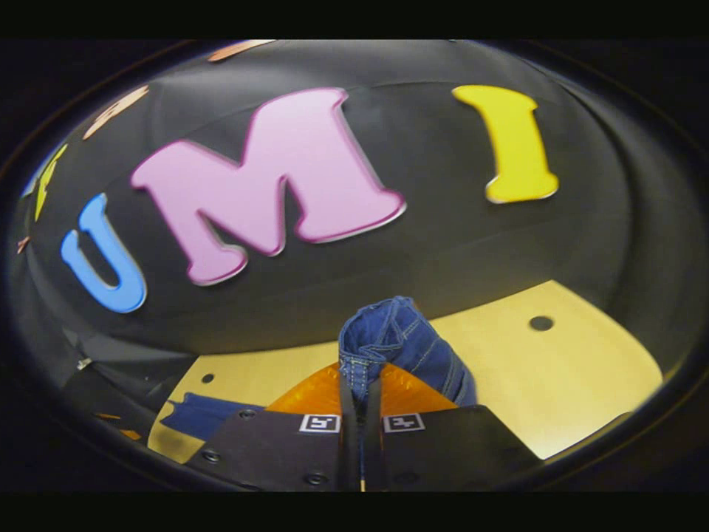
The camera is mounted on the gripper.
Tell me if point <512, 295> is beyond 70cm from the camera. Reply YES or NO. NO.
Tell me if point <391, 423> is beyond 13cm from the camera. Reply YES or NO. NO.
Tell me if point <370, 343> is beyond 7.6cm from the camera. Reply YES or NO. YES.
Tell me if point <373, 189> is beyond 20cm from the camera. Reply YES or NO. YES.
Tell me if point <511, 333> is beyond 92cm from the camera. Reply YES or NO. NO.
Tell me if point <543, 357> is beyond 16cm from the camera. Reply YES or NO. YES.
